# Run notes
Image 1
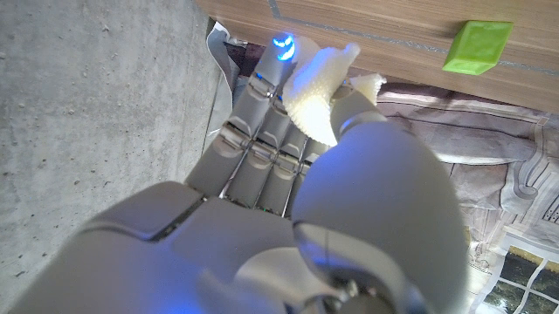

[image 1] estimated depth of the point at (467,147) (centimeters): 67.4
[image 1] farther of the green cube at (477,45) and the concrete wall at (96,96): concrete wall
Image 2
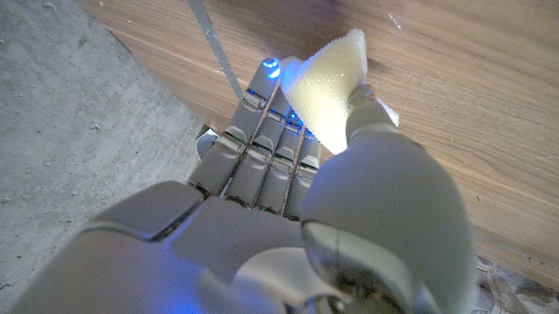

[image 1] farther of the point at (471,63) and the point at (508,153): point at (508,153)
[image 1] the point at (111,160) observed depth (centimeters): 39.7
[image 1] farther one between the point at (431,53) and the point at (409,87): point at (409,87)
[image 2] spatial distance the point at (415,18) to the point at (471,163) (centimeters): 17.5
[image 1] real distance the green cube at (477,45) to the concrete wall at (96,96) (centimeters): 62.0
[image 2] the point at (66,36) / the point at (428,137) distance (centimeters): 46.7
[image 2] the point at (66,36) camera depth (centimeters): 26.6
